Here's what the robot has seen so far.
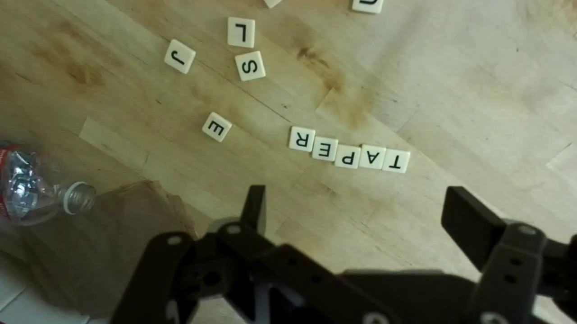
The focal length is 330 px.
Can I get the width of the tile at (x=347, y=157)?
1.9 cm.
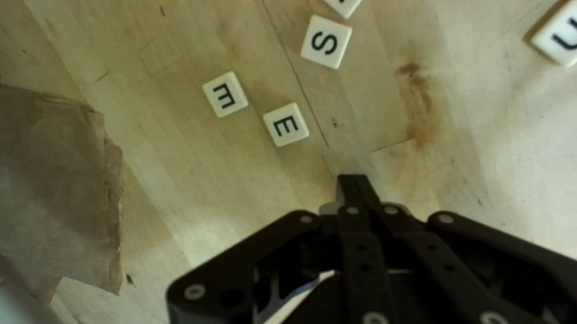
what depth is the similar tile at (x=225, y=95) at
16.8 cm.
